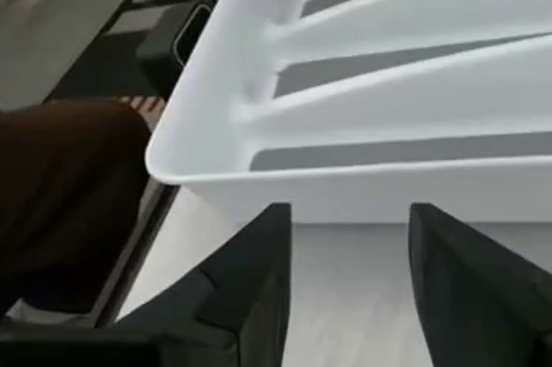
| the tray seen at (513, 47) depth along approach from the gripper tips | 9.3 centimeters |
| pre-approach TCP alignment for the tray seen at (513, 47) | 6.7 centimeters right, 1.7 centimeters up |
